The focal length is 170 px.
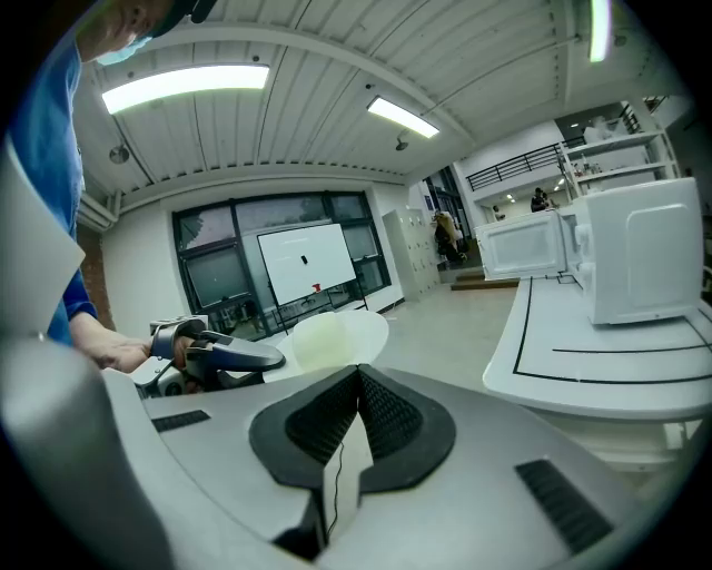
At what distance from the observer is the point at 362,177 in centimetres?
314.4

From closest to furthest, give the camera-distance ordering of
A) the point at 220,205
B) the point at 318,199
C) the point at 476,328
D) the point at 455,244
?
the point at 476,328, the point at 220,205, the point at 318,199, the point at 455,244

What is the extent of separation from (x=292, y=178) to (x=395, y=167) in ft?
7.60

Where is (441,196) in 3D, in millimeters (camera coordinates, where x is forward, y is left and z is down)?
(4853, -2658, -2853)

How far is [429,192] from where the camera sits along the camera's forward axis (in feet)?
15.29

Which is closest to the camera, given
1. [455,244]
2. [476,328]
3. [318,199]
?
[476,328]

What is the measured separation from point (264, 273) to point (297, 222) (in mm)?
1091

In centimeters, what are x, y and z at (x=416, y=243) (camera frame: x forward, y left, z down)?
(327.5, -115.0, -81.6)

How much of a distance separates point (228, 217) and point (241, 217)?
8.41 inches

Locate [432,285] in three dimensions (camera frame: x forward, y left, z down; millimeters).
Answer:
(3435, -1544, 49)

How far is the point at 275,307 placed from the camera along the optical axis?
245.5cm

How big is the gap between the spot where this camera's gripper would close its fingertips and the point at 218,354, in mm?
150

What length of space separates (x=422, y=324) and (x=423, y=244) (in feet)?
6.24

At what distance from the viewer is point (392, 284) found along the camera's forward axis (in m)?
3.68

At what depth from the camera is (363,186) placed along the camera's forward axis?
3.37 metres

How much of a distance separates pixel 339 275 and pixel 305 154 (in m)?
2.02

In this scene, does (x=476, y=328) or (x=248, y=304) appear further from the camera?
(x=248, y=304)

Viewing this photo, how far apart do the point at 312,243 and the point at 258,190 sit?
136.4cm

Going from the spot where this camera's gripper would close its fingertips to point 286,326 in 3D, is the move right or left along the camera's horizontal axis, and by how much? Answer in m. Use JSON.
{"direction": "left", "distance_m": 1.157}

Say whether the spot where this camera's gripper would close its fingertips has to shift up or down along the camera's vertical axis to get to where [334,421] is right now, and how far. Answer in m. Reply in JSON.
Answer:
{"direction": "down", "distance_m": 0.024}

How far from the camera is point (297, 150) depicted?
2064 mm

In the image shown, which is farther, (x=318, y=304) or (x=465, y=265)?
(x=465, y=265)

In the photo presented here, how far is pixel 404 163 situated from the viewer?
3.19 meters

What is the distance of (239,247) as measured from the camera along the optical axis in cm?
222.8

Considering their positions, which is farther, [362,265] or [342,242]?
[362,265]

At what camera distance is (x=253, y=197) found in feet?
7.78

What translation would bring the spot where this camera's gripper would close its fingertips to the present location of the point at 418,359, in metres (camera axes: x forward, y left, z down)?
(1.383, -0.572, 0.677)
